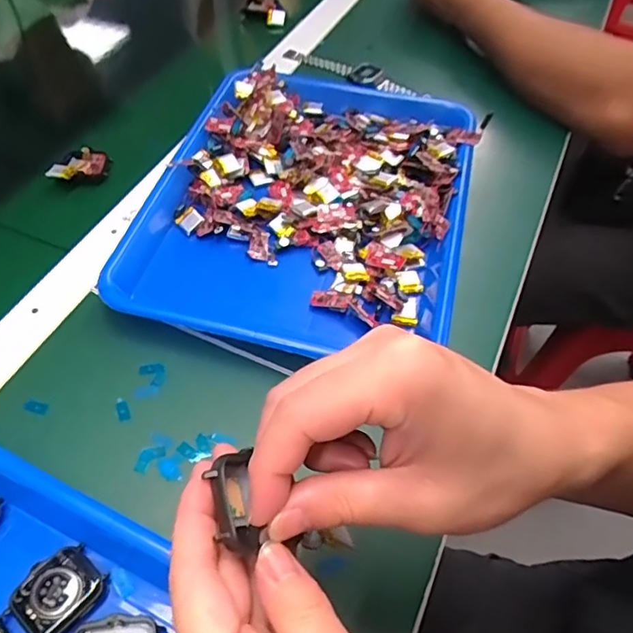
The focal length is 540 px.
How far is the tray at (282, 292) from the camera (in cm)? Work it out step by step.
Opposite edges: (99, 275), (450, 335)
Real size ≈ 30.8 cm
Apparent size = √((450 - 99)² + (335 - 275)²) = 356 px
Depth = focal length · real size / apparent size = 540 · 30.8 / 356 = 46.7 cm
